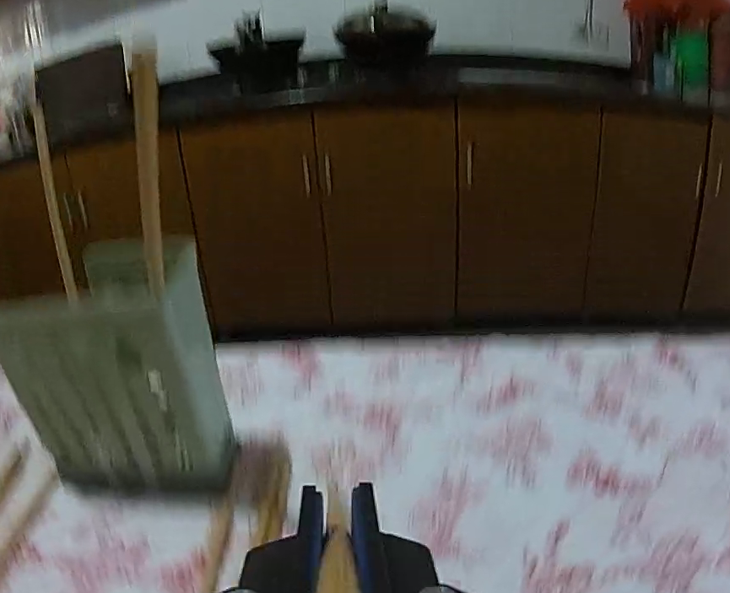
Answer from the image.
> Please tell me the depth of point (176,186) as seen from the camera. (in centimeters) Leave out the unit.
140
> Which is the more distant of point (449,288) and point (311,554)?
point (449,288)
> what's the real distance point (112,176) to point (311,554)
(in centimeters) Leave out the unit.
154
> Of point (429,256) and point (115,421), which has the smaller depth?
point (115,421)
> Is point (112,176) further back in the scene than point (56,320)?
yes
> What is the direct line distance between point (449,288) and point (176,186) (centimeters)? Leave out the unit.
85
> How far would I have to move to get from point (56,320) to point (115,421) in a straight line (centimeters)? Leave out the unit.
7
